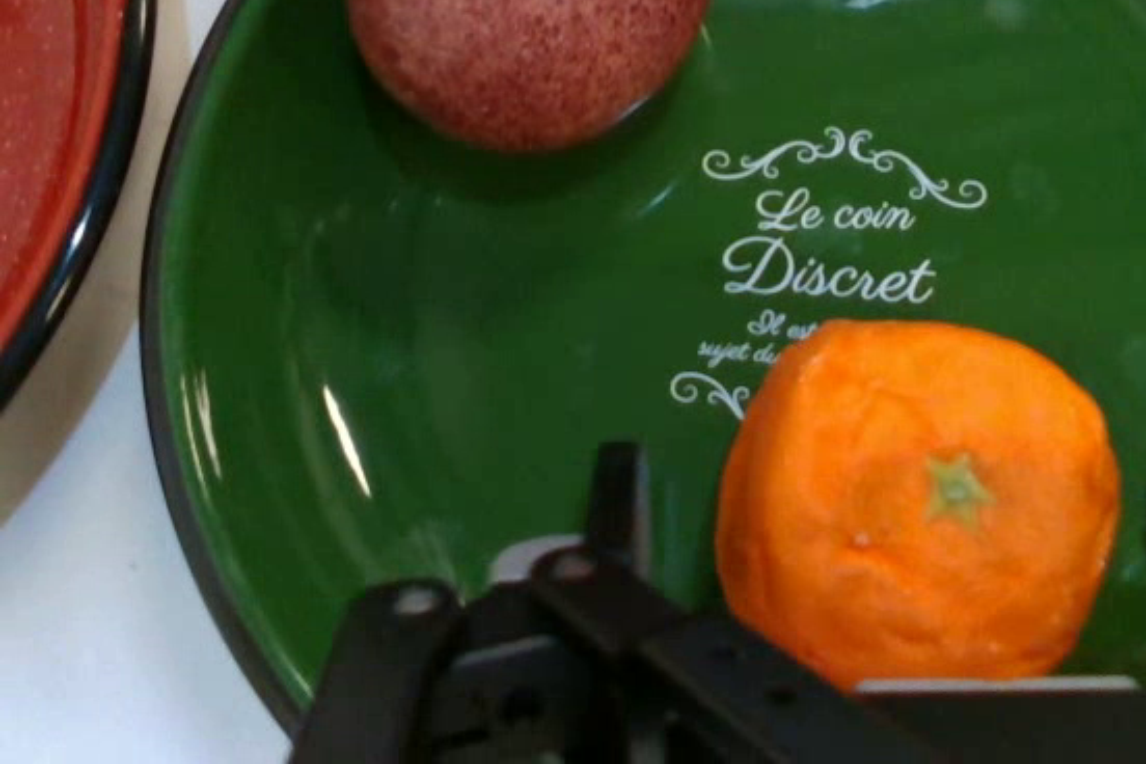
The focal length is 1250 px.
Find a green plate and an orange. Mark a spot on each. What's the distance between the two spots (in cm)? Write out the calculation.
Green plate: pixel (1080, 40), depth: about 24.3 cm
Orange: pixel (918, 497), depth: about 17.6 cm
Offset in the image plane: about 8.8 cm
Depth offset = 24.3 - 17.6 = 6.7 cm
Straight-line distance = sqrt(offset in the image plane^2 + depth offset^2) = sqrt(8.8^2 + 6.7^2) = 11.1 cm
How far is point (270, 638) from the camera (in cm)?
19.5
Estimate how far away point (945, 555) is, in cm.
17.4
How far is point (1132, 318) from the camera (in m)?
0.231
